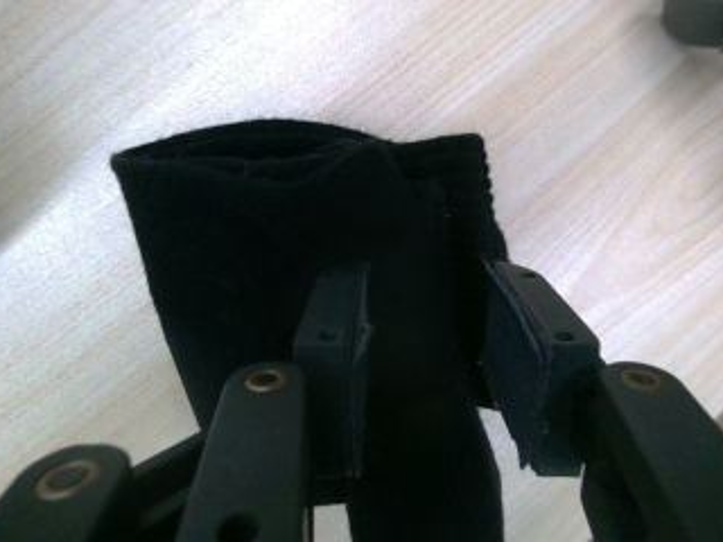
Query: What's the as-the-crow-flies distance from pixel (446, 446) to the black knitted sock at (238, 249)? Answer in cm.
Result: 5.5 centimeters
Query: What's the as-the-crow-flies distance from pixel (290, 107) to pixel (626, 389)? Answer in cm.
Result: 9.9 centimeters
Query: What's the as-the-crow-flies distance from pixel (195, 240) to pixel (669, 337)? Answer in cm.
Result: 15.2 centimeters
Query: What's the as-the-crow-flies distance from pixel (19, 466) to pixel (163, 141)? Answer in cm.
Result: 8.9 centimeters
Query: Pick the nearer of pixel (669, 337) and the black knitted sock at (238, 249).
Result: the black knitted sock at (238, 249)
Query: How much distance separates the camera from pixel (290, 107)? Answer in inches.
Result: 4.9 inches
